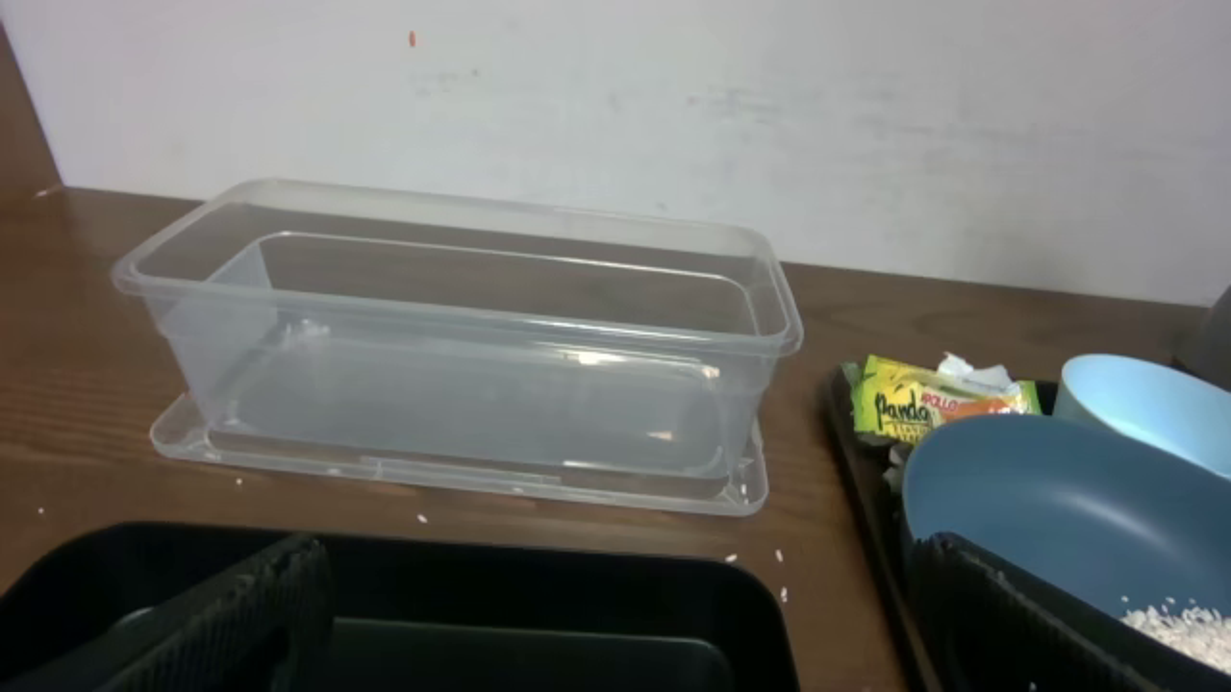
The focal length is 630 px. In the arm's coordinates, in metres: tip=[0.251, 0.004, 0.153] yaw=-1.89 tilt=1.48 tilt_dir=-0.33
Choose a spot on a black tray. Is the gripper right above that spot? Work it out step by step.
Black tray: at (458, 616)
Going straight down, the gripper lands: below the picture
Offset right in the picture ≈ -0.048 m
Offset up in the picture ≈ 0.097 m
Picture right, in the arm's axes = (cos(yaw), sin(yaw)) = (cos(-1.89), sin(-1.89)) = (-0.314, -0.949)
Picture up, in the arm's axes = (-sin(yaw), cos(yaw)) = (0.949, -0.314)
Move = offset right × picture right + offset up × picture up = -0.048 × (-0.314, -0.949) + 0.097 × (0.949, -0.314) = (0.107, 0.015) m
New position = tip + move = (0.251, 0.004) + (0.107, 0.015) = (0.358, 0.019) m
Distance to move = √(0.107² + 0.015²) = 0.108 m
Lined up (within 0.02 m)? 0.108 ≥ 0.02, so no
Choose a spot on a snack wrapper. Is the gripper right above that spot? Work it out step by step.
Snack wrapper: at (908, 396)
Going straight down, the gripper lands: below the picture
Offset right in the picture ≈ 0.177 m
Offset up in the picture ≈ 0.220 m
Picture right, in the arm's axes = (cos(yaw), sin(yaw)) = (cos(-1.89), sin(-1.89)) = (-0.314, -0.949)
Picture up, in the arm's axes = (-sin(yaw), cos(yaw)) = (0.949, -0.314)
Move = offset right × picture right + offset up × picture up = 0.177 × (-0.314, -0.949) + 0.220 × (0.949, -0.314) = (0.153, -0.237) m
New position = tip + move = (0.251, 0.004) + (0.153, -0.237) = (0.404, -0.233) m
Distance to move = √(0.153² + (-0.237)²) = 0.282 m
Lined up (within 0.02 m)? 0.282 ≥ 0.02, so no
